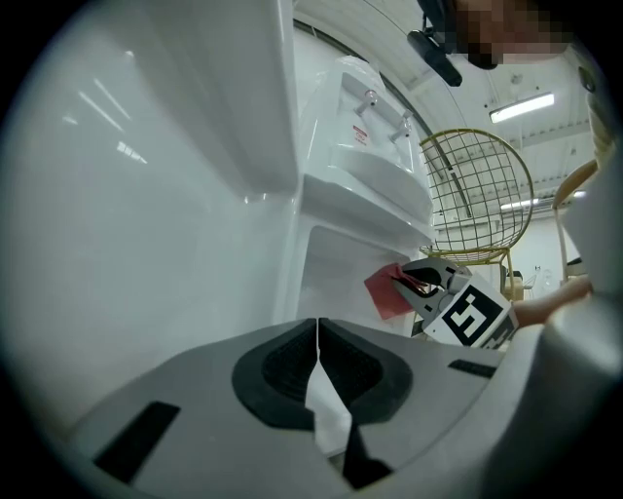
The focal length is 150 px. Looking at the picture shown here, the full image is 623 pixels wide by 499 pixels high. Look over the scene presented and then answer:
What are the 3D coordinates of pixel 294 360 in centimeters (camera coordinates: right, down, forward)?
(-1.1, 6.6, 7.4)

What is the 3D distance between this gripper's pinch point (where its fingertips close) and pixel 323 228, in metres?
0.107

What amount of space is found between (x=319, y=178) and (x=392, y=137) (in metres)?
0.313

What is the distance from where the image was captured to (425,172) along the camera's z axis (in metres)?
0.313

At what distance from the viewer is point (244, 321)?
97mm

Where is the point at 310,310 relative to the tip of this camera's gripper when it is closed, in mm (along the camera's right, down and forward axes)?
(-16, 96, 223)

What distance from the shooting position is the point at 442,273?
172 mm

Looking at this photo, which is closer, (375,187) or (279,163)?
(279,163)

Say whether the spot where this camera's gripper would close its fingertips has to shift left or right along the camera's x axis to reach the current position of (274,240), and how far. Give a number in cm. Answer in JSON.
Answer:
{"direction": "left", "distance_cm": 3.8}

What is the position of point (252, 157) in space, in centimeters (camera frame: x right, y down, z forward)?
(-3.8, -5.7, 8.1)

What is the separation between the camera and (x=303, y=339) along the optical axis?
8.5cm

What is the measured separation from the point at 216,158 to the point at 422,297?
0.279 meters

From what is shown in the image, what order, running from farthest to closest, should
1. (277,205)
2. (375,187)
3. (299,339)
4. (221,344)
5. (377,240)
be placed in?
(377,240) > (375,187) > (277,205) > (299,339) > (221,344)

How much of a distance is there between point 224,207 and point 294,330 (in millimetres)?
89

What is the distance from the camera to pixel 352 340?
0.233ft

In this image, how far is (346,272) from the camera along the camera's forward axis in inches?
14.95

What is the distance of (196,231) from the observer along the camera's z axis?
2.41 inches

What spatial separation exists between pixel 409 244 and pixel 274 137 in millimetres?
283

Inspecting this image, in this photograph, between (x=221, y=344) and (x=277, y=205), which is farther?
(x=277, y=205)

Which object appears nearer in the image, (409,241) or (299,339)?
(299,339)

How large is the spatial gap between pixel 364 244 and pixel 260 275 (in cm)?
16.7

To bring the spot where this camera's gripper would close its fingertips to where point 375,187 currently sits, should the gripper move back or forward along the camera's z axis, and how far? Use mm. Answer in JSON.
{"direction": "forward", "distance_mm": 54}

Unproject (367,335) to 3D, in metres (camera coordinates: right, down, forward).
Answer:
(0.032, 0.052, 0.076)

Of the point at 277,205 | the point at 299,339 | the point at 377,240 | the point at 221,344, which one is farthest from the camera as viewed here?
the point at 377,240

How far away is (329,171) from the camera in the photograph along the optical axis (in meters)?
0.143

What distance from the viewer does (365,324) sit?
1.056 ft
